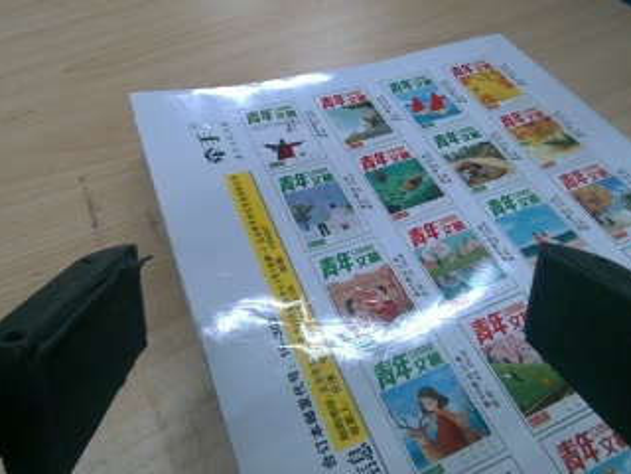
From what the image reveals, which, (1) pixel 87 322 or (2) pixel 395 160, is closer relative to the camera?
(1) pixel 87 322

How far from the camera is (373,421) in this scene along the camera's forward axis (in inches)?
4.53

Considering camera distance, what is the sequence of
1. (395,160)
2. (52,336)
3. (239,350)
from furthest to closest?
(395,160) > (239,350) > (52,336)

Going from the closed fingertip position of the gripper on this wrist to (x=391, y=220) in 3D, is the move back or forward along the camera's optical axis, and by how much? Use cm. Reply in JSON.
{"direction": "forward", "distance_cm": 3.9}

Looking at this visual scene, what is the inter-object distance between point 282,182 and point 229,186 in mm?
19

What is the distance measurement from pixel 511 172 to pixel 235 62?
0.484 ft

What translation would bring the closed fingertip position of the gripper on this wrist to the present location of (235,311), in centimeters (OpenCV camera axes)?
(-2.6, 1.5, 1.3)

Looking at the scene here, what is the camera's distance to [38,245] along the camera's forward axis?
0.514 feet

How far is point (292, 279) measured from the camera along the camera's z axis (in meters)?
0.14

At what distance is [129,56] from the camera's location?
8.84 inches

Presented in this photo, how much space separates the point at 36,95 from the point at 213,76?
0.09m

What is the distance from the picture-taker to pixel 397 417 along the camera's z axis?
11.6 centimetres

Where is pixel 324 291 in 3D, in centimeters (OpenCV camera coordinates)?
(0.3, 1.7, 13.5)

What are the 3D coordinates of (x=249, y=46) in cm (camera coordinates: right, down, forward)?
(-3.7, -10.5, 23.4)

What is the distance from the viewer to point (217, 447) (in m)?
0.12

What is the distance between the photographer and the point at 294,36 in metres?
0.24

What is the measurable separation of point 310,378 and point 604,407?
67 mm

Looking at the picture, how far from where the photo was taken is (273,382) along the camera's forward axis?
0.385 ft

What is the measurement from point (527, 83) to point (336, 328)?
150 mm

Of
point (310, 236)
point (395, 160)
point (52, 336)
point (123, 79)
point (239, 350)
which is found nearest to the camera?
point (52, 336)

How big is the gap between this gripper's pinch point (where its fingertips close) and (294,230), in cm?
3.4

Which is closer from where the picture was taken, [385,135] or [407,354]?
[407,354]

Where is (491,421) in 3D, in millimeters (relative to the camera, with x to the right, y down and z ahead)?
(47, 50, 118)

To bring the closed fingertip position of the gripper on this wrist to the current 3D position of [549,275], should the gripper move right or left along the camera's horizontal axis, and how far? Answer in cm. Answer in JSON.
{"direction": "right", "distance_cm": 4.5}

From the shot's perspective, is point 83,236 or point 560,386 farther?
point 83,236

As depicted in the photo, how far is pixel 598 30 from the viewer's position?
25.9 cm
